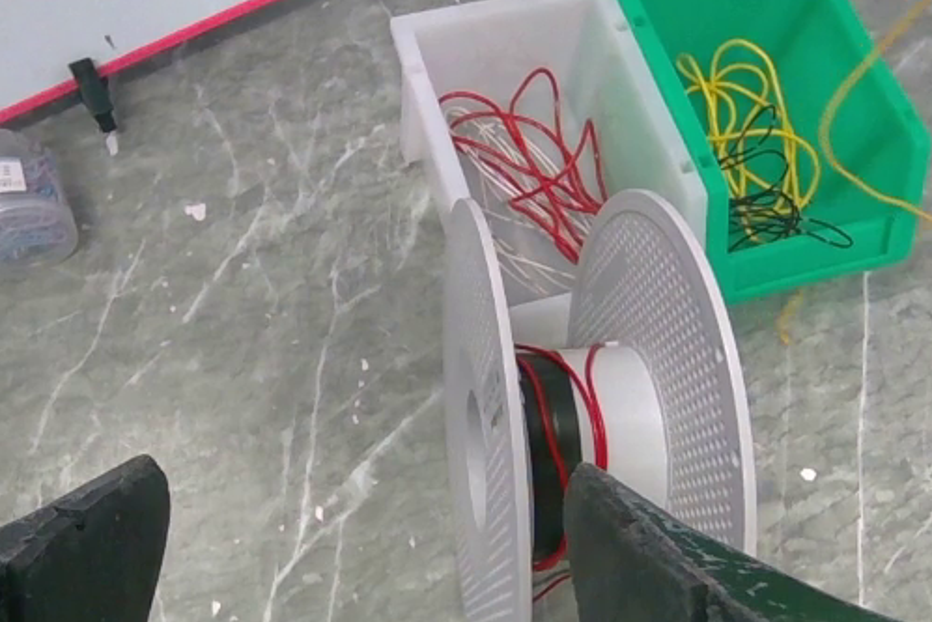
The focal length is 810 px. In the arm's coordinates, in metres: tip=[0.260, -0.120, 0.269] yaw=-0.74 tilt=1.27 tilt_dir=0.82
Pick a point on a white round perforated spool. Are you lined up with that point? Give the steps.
White round perforated spool: pixel (649, 301)
Spot straight below the gripper: (367, 617)
Error right in the image ≈ 0.095 m
Error up in the image ≈ 0.091 m
Image right, in the arm's axes = (cos(yaw), sin(yaw)) = (cos(-0.74), sin(-0.74)) = (0.738, -0.674)
Image up, in the arm's axes = (-sin(yaw), cos(yaw)) = (0.674, 0.738)
Move = error right × image right + error up × image up = 0.095 × (0.738, -0.674) + 0.091 × (0.674, 0.738) = (0.131, 0.003) m
Target = tip + move = (0.260, -0.120) + (0.131, 0.003) = (0.391, -0.117) m
Length of the move = √(0.131² + 0.003²) = 0.131 m
Lined up (within 0.02 m)? 0.131 ≥ 0.02, so no
